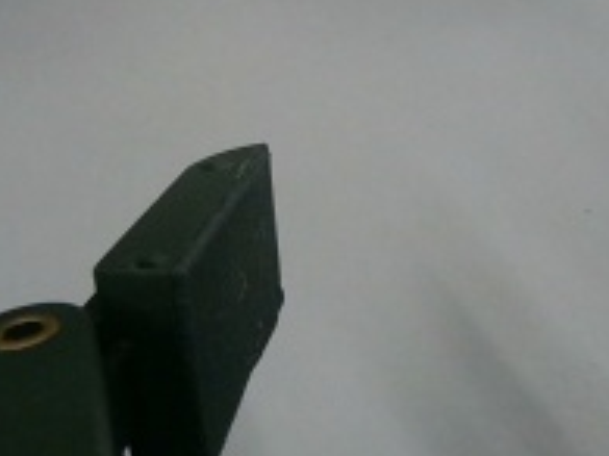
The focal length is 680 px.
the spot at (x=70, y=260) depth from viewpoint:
19 centimetres
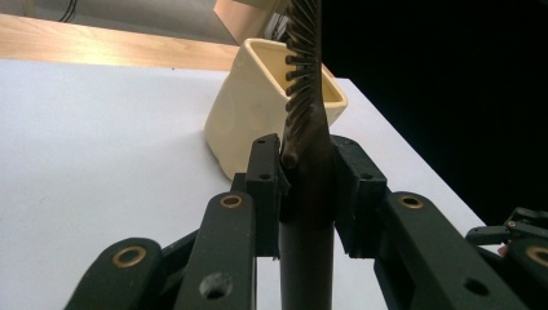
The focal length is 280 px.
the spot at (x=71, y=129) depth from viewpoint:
23 centimetres
